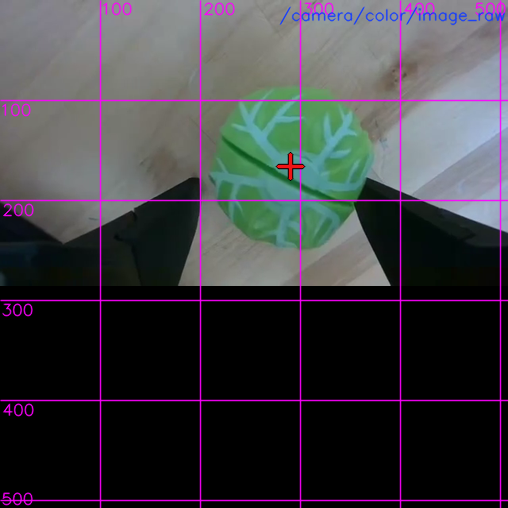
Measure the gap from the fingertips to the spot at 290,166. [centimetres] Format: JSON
{"result_cm": 3.8}
